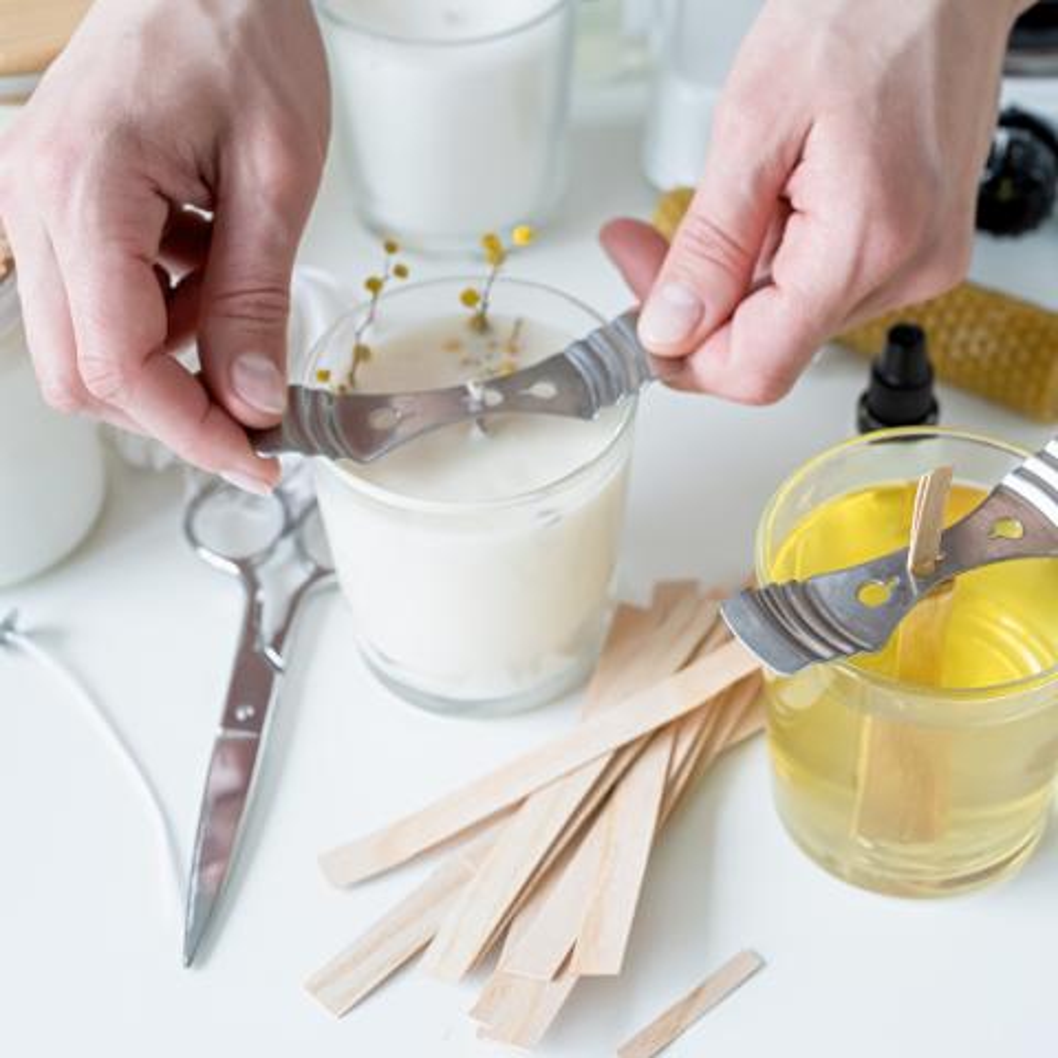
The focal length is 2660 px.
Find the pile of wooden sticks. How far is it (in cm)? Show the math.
Pixel: (556, 829)
Opposite edges: (344, 1010), (728, 635)
Size in pixels = √((728 − 344)² + (1010 − 635)²) = 537 px
Physical size ≈ 13.0 cm
Depth = focal length × physical size ÷ size in pixels = 2660 × 13.0 ÷ 537 = 64.4 cm
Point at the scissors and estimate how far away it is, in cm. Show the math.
Pixel: (254, 664)
Opposite edges: (188, 964), (276, 492)
Size in pixels = √((276 − 188)² + (964 − 492)²) = 480 px
Physical size ≈ 12.7 cm
Depth = focal length × physical size ÷ size in pixels = 2660 × 12.7 ÷ 480 = 70.4 cm
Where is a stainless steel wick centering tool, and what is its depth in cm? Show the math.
Pixel: (426, 413)
Opposite edges: (254, 444), (660, 364)
Size in pixels = √((660 − 254)² + (444 − 364)²) = 414 px
Physical size ≈ 10.0 cm
Depth = focal length × physical size ÷ size in pixels = 2660 × 10.0 ÷ 414 = 64.3 cm
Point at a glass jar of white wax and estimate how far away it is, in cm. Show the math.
Pixel: (474, 505)
Opposite edges: (452, 281), (492, 713)
Size in pixels = √((492 − 452)² + (713 − 281)²) = 434 px
Physical size ≈ 10.6 cm
Depth = focal length × physical size ÷ size in pixels = 2660 × 10.6 ÷ 434 = 65.0 cm
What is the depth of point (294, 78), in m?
0.663
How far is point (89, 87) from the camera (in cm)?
63.3
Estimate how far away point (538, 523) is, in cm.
62.9
